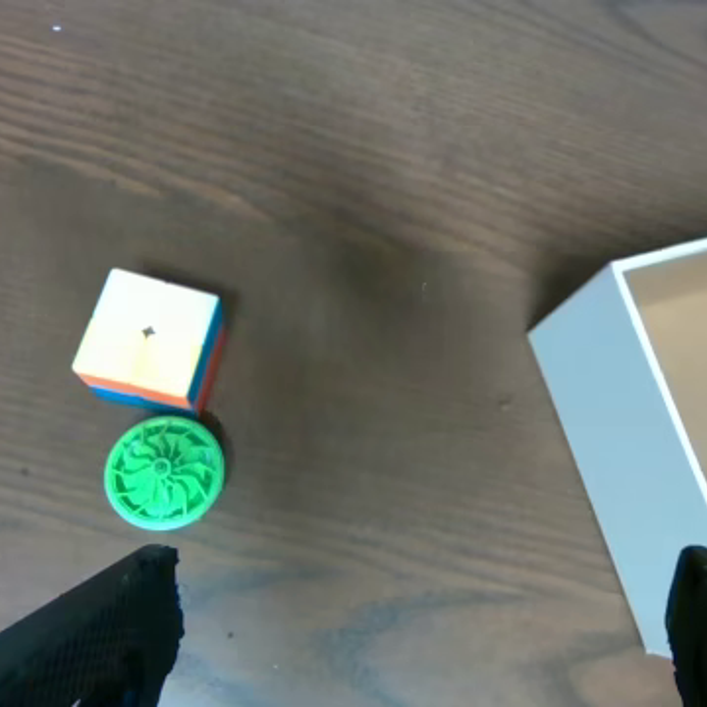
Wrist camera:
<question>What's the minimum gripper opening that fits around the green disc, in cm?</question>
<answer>5.1 cm</answer>
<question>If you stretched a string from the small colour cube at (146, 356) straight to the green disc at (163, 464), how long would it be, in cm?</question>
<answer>5.0 cm</answer>
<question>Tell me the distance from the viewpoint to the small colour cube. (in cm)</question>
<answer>27.7 cm</answer>
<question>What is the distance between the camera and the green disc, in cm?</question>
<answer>28.8 cm</answer>
